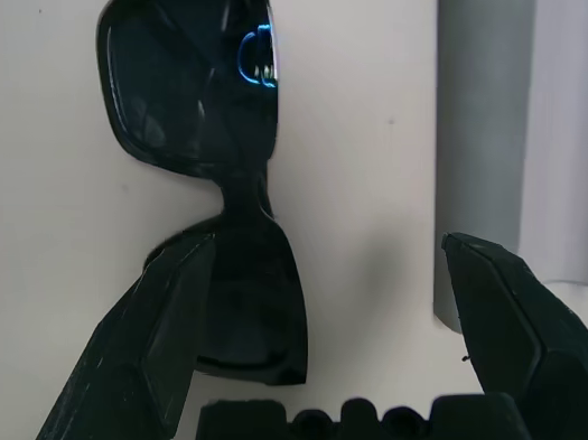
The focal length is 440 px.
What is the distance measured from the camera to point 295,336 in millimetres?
169

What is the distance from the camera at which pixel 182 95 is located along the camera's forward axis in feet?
0.431

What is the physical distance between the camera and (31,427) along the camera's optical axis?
0.492ft

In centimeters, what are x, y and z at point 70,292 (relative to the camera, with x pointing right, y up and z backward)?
(-7.3, -2.4, -14.3)

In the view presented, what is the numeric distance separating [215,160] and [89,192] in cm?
4.1

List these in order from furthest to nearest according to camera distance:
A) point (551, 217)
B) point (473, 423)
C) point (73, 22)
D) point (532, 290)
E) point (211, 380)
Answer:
point (551, 217)
point (211, 380)
point (73, 22)
point (532, 290)
point (473, 423)

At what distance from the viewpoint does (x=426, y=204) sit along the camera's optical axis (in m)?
0.184

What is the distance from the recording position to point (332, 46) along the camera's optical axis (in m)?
0.153

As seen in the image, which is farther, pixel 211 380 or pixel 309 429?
pixel 211 380

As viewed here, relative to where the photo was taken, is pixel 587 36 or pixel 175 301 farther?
pixel 587 36

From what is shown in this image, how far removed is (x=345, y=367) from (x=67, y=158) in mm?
136

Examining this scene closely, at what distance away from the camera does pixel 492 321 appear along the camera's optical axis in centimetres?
9.6

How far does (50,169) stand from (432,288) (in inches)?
6.17

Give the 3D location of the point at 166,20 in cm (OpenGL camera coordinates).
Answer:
(-3.7, 5.8, -12.6)

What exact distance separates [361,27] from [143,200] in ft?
0.315

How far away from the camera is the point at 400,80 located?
0.542 ft

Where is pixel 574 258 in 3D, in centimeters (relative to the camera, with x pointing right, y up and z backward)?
(13.8, -1.9, -22.1)

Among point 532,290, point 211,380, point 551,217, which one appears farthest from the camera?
point 551,217

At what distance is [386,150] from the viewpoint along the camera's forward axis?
0.562 feet

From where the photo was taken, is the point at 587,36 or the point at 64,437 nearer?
the point at 64,437

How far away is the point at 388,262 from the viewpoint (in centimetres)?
18.5

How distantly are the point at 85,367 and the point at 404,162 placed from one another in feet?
0.450
